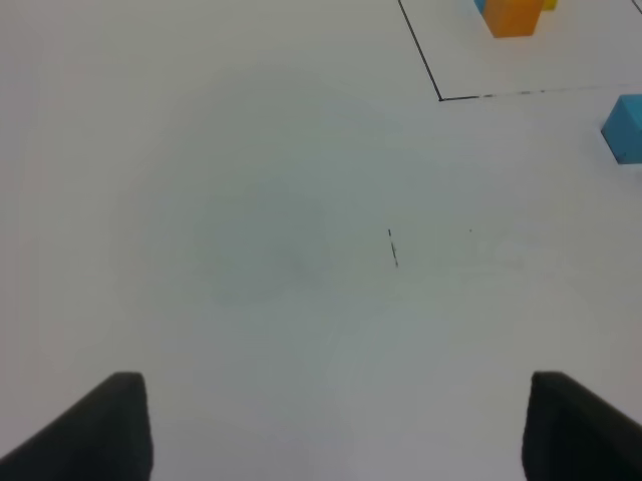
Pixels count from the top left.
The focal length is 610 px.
<question>Is the blue cube at (623, 127) rightward of where the gripper currently is?
A. Yes
B. No</question>
<answer>A</answer>
